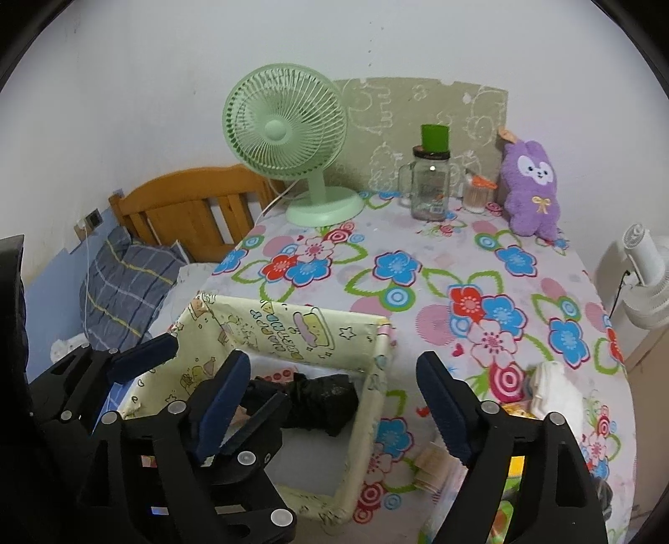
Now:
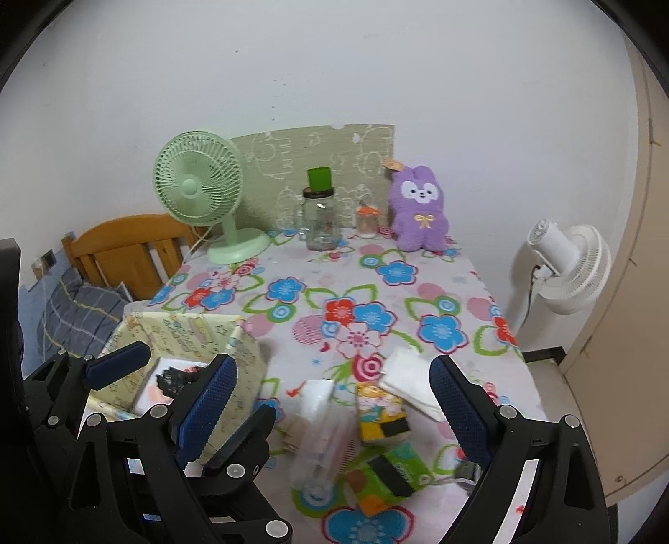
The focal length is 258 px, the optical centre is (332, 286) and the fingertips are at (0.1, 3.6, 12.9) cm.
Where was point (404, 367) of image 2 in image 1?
[556, 391]
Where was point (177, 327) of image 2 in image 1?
[272, 322]
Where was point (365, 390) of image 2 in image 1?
[512, 414]
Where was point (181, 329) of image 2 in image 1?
[278, 325]
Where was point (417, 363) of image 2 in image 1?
[565, 386]
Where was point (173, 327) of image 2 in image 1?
[266, 321]
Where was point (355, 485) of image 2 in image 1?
[495, 528]
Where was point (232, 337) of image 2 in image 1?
[379, 353]
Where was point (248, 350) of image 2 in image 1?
[386, 364]
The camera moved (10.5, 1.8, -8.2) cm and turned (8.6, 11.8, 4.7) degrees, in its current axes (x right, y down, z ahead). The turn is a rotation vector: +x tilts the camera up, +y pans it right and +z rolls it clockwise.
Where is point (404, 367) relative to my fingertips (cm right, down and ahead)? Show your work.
Match in image 1: (556, 391)
Lens distortion: too large to triangulate
Estimated depth ≈ 26.3 cm
Right of the camera ≈ 7.8 cm
Down from the camera ≈ 8.7 cm
From the fingertips = (right, down, depth) - fingertips = (7.8, 8.7, 26.3) - (0.1, 3.6, 12.9) = (7.7, 5.1, 13.4) cm
Between the fingers? no
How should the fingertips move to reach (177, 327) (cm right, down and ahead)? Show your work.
Match in image 1: (272, 322)
Lens distortion: too large to triangulate
Estimated depth ≈ 28.8 cm
Right of the camera ≈ -20.0 cm
Down from the camera ≈ 5.3 cm
From the fingertips = (right, down, depth) - fingertips = (-20.0, 5.3, 28.8) - (0.1, 3.6, 12.9) = (-20.1, 1.7, 15.9) cm
Between the fingers? no
